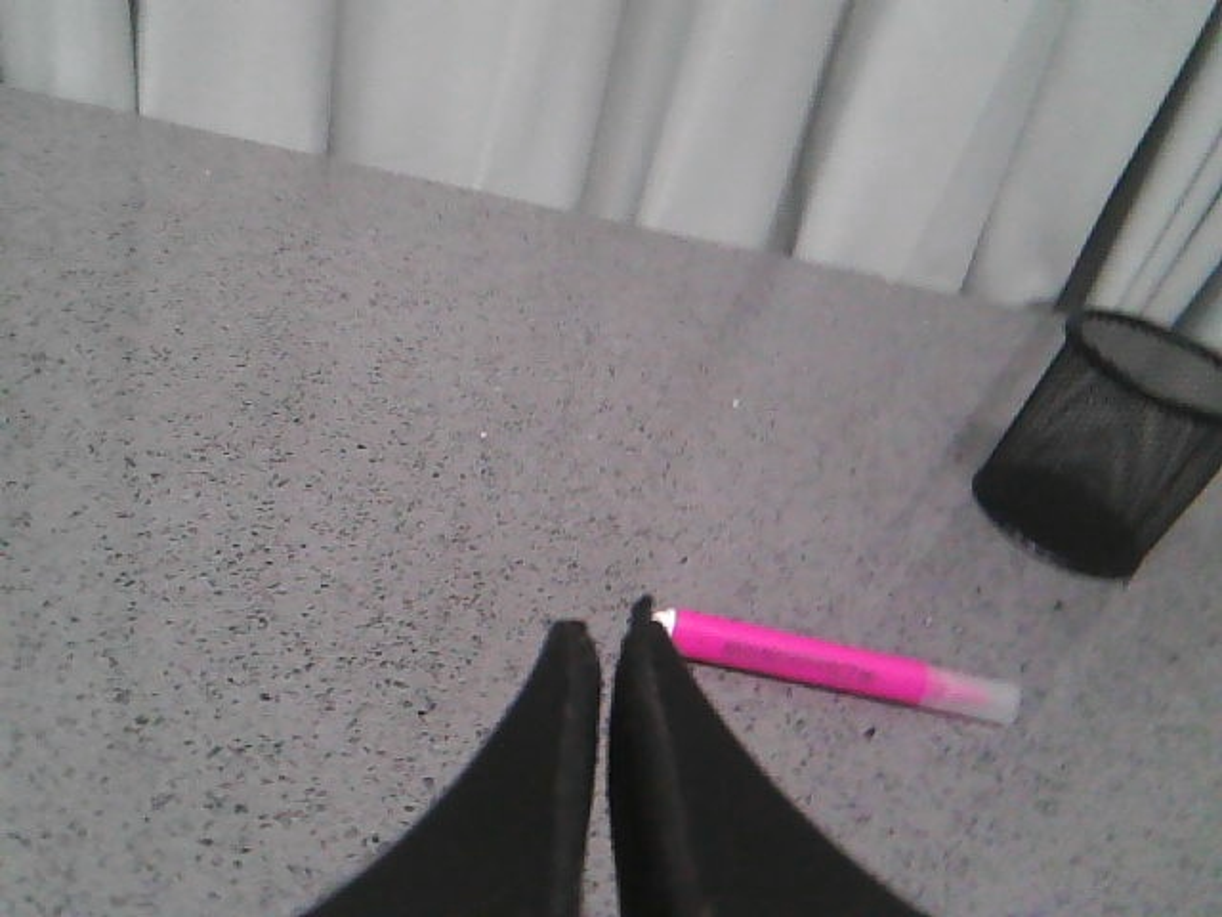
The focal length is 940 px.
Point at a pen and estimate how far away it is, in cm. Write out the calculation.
Position in the image: (833, 669)
Edge pixels: (828, 690), (838, 645)
Size in pixels = √((838 − 828)² + (690 − 645)²) = 46 px
Physical size ≈ 1.6 cm
Depth = focal length × physical size ÷ size in pixels = 940 × 1.6 ÷ 46 = 32.7 cm
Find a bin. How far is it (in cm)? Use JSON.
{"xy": [1112, 444], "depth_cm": 39.7}
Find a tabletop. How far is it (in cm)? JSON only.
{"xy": [306, 440], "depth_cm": 36.3}
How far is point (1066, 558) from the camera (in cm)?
42.5
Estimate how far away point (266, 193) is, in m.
0.512
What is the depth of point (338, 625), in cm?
29.8
